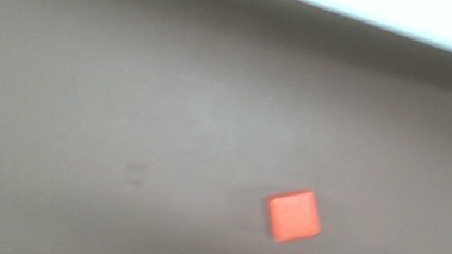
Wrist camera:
The orange-red cube is roughly 6.3 cm across.
From where the picture was taken, the orange-red cube is about 54.1 cm away.
